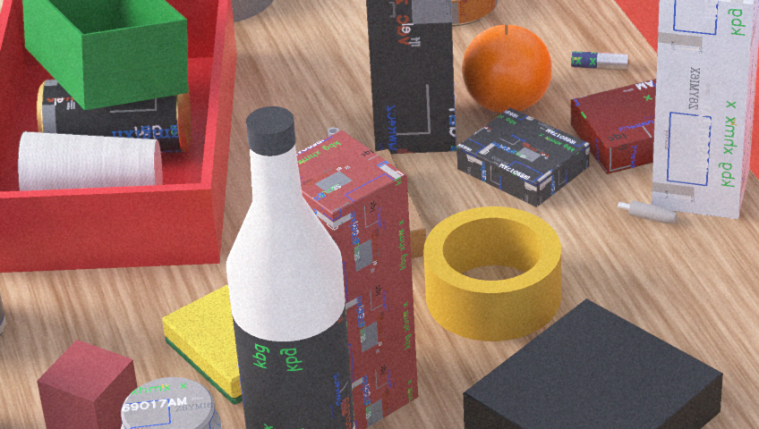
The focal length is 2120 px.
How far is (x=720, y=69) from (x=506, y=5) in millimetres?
386

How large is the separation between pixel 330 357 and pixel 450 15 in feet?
1.32

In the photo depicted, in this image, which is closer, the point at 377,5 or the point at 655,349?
the point at 655,349

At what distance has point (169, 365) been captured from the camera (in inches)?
62.96

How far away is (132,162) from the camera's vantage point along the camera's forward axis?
5.584 feet

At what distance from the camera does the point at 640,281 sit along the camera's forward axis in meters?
1.65

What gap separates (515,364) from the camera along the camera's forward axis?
4.999 ft

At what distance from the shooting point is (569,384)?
150.4cm

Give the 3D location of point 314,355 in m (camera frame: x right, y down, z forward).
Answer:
(-0.043, 0.093, 1.401)

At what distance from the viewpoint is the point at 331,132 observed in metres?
1.82

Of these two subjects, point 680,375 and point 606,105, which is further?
point 606,105

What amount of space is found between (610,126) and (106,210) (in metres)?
0.42

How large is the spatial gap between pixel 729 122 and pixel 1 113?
615 millimetres

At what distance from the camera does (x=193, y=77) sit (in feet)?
6.22

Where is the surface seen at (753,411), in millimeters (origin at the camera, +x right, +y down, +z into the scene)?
(269, 142, 1530)

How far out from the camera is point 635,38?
6.286 ft

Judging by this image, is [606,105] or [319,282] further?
[606,105]

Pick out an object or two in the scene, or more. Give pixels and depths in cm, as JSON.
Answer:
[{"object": "battery", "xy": [600, 60], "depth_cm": 187.2}, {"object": "bin", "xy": [109, 54], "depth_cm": 170.7}]
